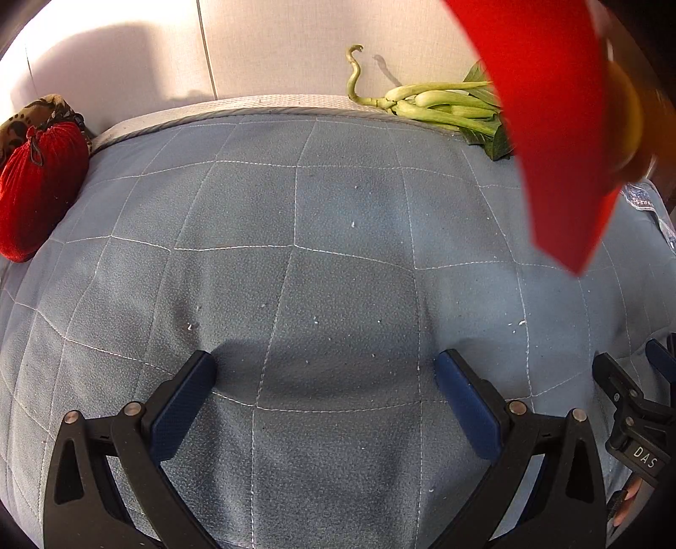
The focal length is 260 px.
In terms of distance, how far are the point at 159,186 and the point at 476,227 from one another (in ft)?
0.70

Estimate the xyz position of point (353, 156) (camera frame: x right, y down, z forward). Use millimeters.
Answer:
(19, -82, 163)

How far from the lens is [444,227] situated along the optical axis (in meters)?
0.13

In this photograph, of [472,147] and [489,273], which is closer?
[489,273]

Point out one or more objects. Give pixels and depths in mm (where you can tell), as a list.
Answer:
- blue quilted cover (317,237): 127 mm
- red velvet pouch (36,190)

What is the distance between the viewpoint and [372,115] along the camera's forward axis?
0.20 m

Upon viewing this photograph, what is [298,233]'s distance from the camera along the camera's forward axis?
0.421ft

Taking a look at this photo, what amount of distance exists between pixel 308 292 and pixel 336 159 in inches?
3.88

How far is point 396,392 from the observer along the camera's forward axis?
0.09 meters

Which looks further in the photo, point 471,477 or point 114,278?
point 114,278

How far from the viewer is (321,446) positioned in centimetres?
8.0

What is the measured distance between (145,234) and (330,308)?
0.395 ft

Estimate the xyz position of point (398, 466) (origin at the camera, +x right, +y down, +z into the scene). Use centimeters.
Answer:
(2.7, 7.1, 7.5)

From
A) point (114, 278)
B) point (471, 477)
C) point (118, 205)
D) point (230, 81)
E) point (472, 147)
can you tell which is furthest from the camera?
point (230, 81)

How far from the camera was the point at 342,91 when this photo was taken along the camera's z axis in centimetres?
23.1

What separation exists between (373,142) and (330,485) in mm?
206

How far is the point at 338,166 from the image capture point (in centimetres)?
15.6

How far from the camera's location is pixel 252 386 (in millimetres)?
91
